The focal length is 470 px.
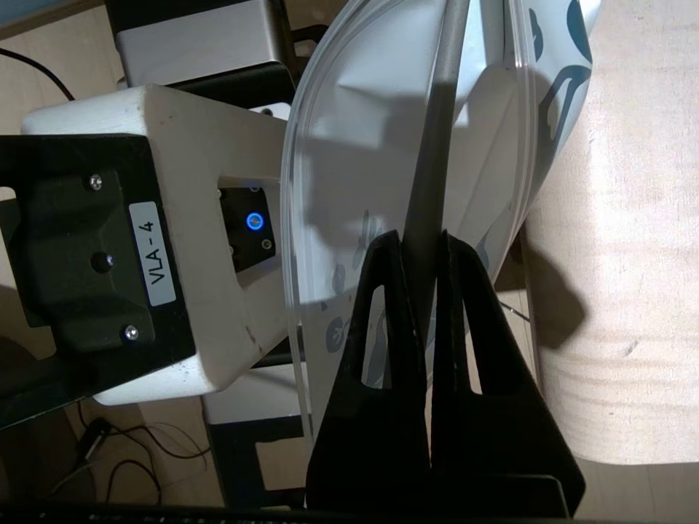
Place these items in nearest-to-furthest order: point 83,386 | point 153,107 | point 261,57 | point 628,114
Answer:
point 83,386
point 153,107
point 628,114
point 261,57

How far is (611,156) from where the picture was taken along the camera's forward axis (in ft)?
0.76

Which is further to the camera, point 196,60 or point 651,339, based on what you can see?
point 196,60

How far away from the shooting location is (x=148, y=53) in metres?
0.42

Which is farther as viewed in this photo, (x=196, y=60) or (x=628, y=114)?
(x=196, y=60)

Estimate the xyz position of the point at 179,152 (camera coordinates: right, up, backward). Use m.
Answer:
(-0.074, 0.048, -0.210)

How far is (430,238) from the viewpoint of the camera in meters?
0.12

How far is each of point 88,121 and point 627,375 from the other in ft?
0.94

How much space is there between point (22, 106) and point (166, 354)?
4.511 feet

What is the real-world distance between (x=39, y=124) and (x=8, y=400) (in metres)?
0.11

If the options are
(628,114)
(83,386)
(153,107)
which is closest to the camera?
(83,386)

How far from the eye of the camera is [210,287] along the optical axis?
0.22 m

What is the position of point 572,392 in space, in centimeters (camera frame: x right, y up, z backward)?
(13.0, -7.6, -26.4)

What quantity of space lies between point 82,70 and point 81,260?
48.83 inches

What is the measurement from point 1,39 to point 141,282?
142.7 cm

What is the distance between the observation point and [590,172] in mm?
235

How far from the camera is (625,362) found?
24.6 centimetres

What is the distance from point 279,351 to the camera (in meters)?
0.45

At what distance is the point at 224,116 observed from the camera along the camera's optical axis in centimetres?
26.5

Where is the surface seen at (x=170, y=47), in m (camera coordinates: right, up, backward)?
(-0.154, 0.185, -0.413)

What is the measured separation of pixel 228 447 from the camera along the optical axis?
47.4 centimetres

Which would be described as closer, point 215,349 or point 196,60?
point 215,349

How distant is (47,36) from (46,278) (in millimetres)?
1318
